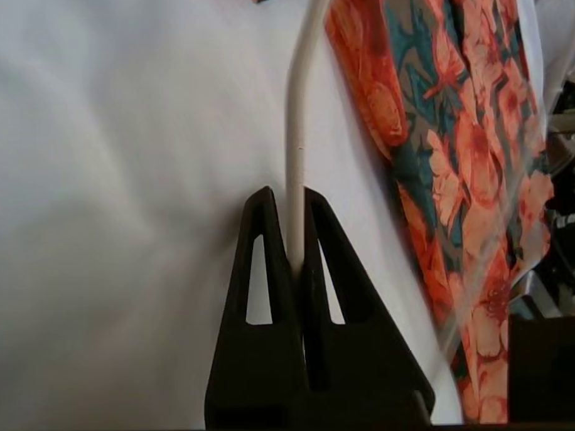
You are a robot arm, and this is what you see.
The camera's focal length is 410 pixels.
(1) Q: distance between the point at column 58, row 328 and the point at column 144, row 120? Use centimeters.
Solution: 5.0 cm or so.
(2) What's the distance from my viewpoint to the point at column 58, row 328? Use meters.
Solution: 0.073 m or so.
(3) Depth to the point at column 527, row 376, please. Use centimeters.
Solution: It's roughly 43.8 cm from the lens.
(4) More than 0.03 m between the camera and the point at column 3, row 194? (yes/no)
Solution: Yes
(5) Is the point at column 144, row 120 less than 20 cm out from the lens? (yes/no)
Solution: Yes
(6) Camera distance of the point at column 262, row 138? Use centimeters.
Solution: Roughly 13.1 cm.
